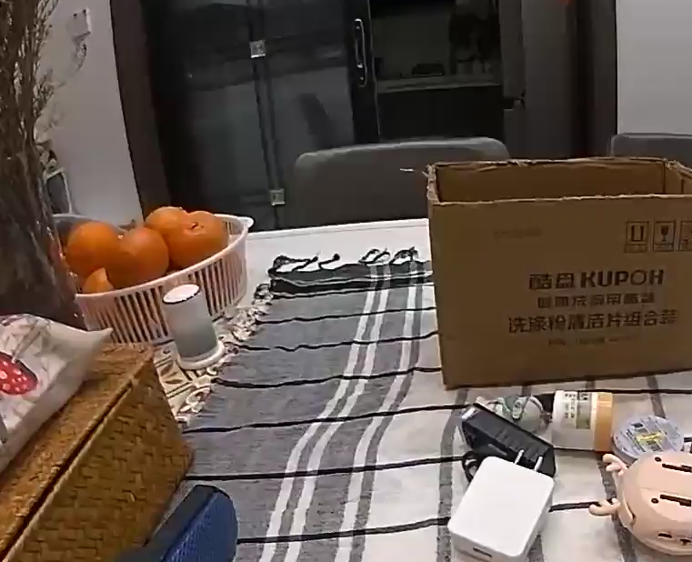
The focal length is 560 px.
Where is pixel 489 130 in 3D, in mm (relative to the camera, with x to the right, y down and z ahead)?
(722, -796, 2782)

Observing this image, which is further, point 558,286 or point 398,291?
point 398,291

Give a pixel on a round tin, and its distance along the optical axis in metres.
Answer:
(648,438), 0.309 metres

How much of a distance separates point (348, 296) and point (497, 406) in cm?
27.9

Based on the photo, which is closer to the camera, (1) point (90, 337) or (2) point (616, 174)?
(1) point (90, 337)

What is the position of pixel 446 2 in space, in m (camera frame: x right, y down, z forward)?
(0.443, -1.434, 2.582)

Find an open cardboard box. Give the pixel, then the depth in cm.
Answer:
(578, 282), 37.3 cm

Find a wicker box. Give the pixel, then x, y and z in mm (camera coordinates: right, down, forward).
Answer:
(55, 496), at (-161, 107, 254)

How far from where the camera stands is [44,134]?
5.940 ft

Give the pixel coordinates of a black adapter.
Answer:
[506,441]

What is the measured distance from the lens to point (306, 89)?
1719 millimetres

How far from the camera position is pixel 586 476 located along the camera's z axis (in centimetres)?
31.5

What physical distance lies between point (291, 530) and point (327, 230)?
23.28 inches

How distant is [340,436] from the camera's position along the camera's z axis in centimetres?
40.1

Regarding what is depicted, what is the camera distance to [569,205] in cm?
35.3

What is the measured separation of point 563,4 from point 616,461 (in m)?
1.70

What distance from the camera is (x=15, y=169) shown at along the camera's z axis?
16.97 inches

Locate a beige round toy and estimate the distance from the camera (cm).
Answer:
[665, 500], 24.1 cm

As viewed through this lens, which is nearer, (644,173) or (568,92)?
(644,173)

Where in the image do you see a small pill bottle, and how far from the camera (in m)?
(583, 418), 0.321 m

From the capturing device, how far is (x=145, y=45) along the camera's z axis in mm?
1716

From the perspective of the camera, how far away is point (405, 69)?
2.84 m

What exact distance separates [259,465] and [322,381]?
0.358 ft
